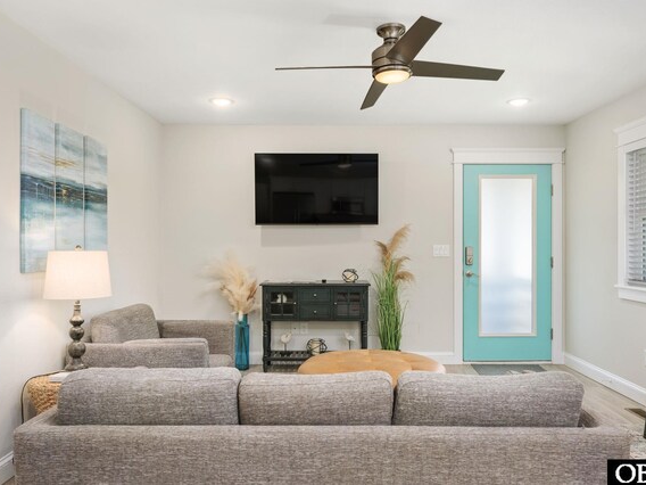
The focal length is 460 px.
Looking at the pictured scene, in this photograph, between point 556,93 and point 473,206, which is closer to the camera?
point 556,93

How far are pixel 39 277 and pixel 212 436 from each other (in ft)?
6.29

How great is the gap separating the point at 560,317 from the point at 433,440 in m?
3.98

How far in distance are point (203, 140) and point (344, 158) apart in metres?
1.51

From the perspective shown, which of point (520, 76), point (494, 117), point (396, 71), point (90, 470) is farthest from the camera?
point (494, 117)

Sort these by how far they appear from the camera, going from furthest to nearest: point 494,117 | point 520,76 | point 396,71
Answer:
point 494,117
point 520,76
point 396,71

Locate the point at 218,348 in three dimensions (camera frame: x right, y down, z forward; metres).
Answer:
(-0.81, 0.83, 3.57)

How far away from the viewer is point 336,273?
480 centimetres

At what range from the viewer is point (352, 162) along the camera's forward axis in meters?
4.64

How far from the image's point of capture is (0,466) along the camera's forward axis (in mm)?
2430

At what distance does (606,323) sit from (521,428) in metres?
3.22

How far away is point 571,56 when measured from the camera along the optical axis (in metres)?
3.00

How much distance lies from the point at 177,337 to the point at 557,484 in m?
2.92

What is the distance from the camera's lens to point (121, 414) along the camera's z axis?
152 cm

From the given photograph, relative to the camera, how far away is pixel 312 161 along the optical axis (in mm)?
4650

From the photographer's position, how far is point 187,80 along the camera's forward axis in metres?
3.47

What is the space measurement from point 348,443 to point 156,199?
12.7 feet

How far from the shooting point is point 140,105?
4.13 meters

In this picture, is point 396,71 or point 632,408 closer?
point 396,71

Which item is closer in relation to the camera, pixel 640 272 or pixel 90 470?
pixel 90 470

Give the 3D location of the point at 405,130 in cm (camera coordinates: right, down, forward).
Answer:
(87, -118, 481)

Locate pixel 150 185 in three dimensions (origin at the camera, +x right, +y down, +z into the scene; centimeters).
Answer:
(-170, -57, 453)

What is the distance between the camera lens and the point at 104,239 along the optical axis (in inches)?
137
